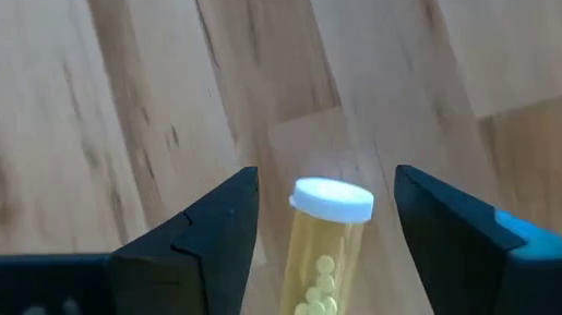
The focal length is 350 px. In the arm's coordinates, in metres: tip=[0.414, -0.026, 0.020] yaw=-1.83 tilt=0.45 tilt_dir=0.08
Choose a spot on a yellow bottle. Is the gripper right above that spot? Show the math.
Yellow bottle: pixel (323, 239)
Spot straight below the gripper: (337, 172)
Offset right in the picture ≈ -0.004 m
Offset up in the picture ≈ -0.023 m
Picture right, in the arm's axes = (cos(yaw), sin(yaw)) = (cos(-1.83), sin(-1.83)) = (-0.256, -0.967)
Picture up, in the arm's axes = (-sin(yaw), cos(yaw)) = (0.967, -0.256)
Move = offset right × picture right + offset up × picture up = -0.004 × (-0.256, -0.967) + (-0.023) × (0.967, -0.256) = (-0.021, 0.010) m
Goal = tip + move = (0.414, -0.026) + (-0.021, 0.010) = (0.393, -0.016) m
Distance to move = √((-0.021)² + 0.010²) = 0.023 m
Lined up (within 0.02 m)? 0.023 ≥ 0.02, so no
